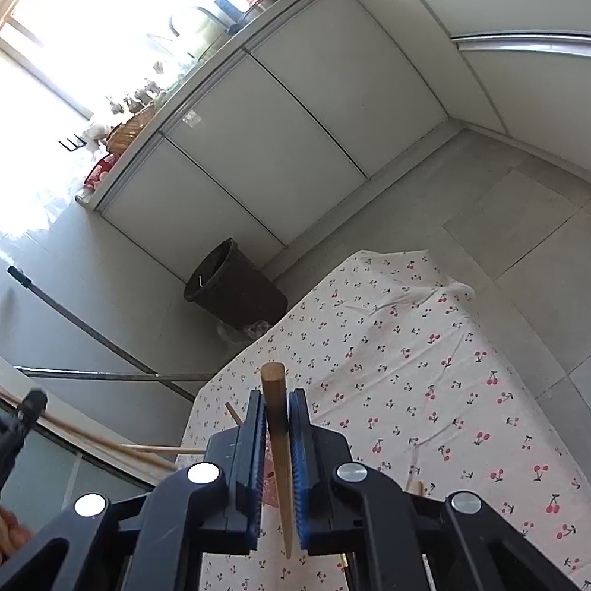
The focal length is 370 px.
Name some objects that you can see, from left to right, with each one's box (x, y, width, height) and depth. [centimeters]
1. wicker basket: [106, 105, 49, 49], 119.4 cm
2. black trash bin: [184, 238, 104, 92], 115.5 cm

